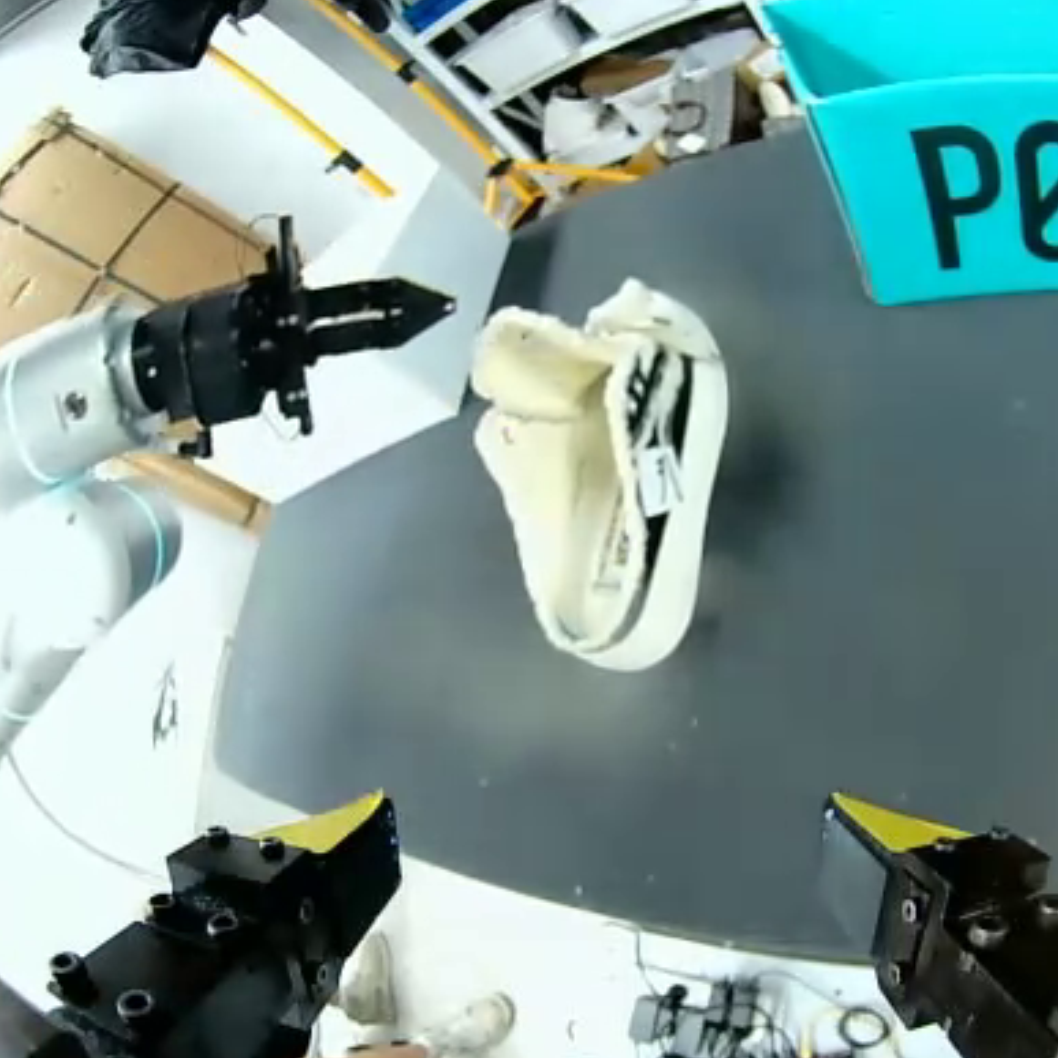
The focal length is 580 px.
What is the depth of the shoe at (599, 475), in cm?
33.1
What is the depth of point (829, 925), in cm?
22.6
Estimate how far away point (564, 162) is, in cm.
195.5
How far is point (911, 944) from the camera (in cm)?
6.8
